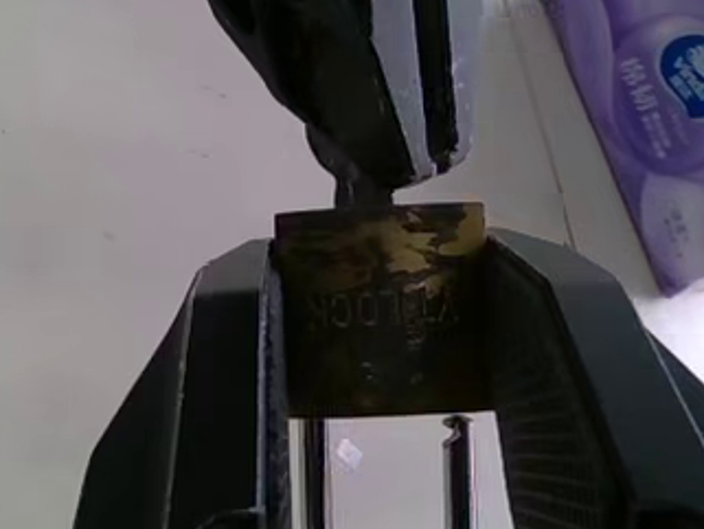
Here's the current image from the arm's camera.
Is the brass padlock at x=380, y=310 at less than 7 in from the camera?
yes
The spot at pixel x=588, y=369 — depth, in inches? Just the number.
2.7
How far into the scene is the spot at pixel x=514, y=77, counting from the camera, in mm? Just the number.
301
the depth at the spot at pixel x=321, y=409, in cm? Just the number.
9.5
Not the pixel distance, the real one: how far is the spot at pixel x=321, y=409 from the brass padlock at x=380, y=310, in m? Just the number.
0.013
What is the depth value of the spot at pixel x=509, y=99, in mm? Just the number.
295
